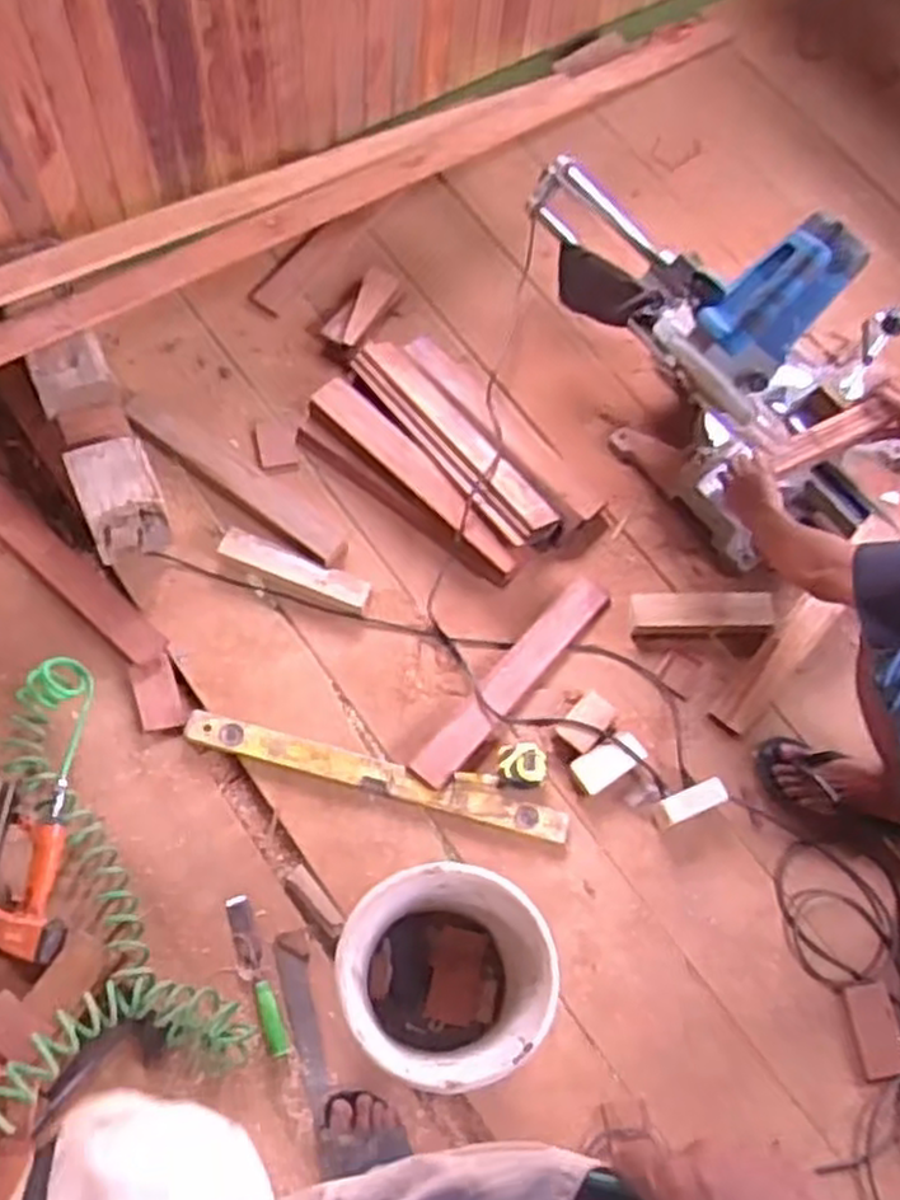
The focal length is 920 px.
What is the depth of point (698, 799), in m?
1.437
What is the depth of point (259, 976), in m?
1.369
